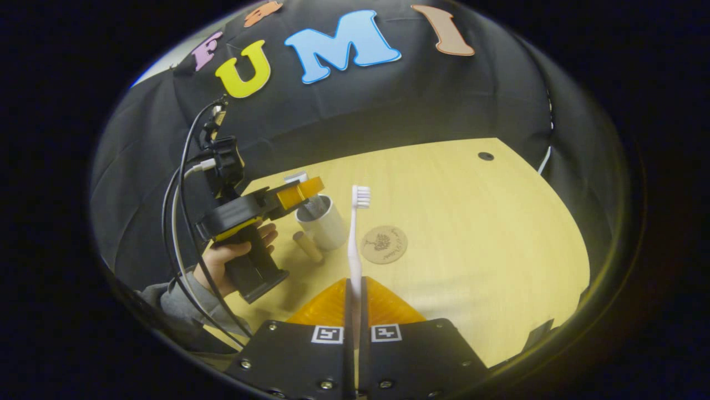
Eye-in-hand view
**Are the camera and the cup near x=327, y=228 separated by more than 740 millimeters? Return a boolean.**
false

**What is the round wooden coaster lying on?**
The coaster is lying on the light wooden table.

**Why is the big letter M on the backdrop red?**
It isn't red; the M is blue.

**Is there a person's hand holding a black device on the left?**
Yes, a hand is gripping a black device on the left.

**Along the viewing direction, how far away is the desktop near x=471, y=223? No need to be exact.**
307 millimeters

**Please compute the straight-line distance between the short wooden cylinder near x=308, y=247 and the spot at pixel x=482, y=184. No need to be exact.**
436 millimeters

